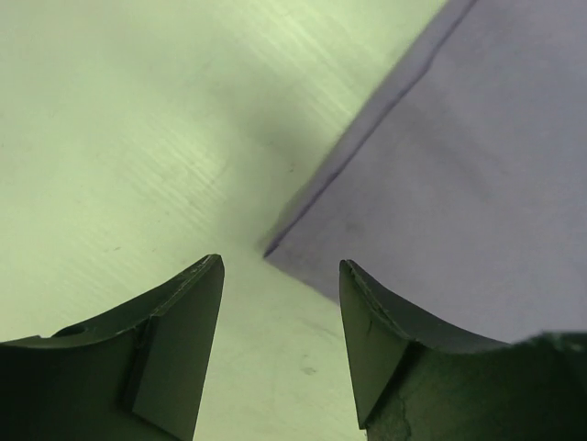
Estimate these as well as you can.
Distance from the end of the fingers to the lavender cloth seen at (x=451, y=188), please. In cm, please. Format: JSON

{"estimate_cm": 11.0}

